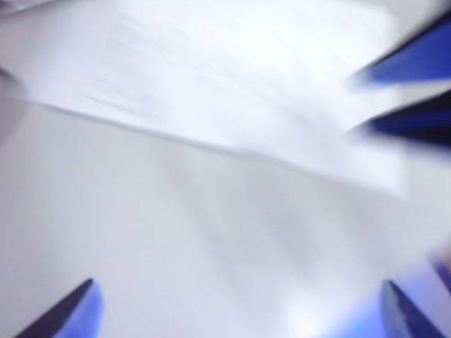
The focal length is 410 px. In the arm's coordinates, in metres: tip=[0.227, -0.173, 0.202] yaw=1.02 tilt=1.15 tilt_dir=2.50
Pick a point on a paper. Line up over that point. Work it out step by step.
Paper: pixel (201, 49)
Going straight down, the gripper lands: below the picture
Offset right in the picture ≈ -0.028 m
Offset up in the picture ≈ 0.237 m
Picture right, in the arm's axes = (cos(yaw), sin(yaw)) = (cos(1.02), sin(1.02)) = (0.523, 0.852)
Picture up, in the arm's axes = (-sin(yaw), cos(yaw)) = (-0.852, 0.523)
Move = offset right × picture right + offset up × picture up = -0.028 × (0.523, 0.852) + 0.237 × (-0.852, 0.523) = (-0.217, 0.100) m
Target = tip + move = (0.227, -0.173) + (-0.217, 0.100) = (0.010, -0.073) m
Length of the move = √((-0.217)² + 0.100²) = 0.239 m
Lined up already (within 0.02 m)? 0.239 ≥ 0.02, so no
